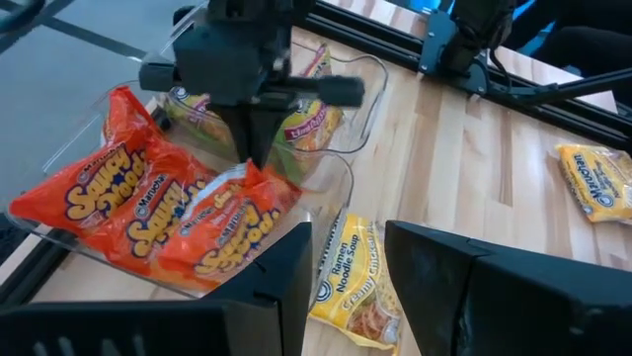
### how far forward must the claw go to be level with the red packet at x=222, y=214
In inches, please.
6 inches

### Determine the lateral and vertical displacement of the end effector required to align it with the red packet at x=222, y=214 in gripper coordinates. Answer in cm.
left: 9 centimetres; down: 7 centimetres

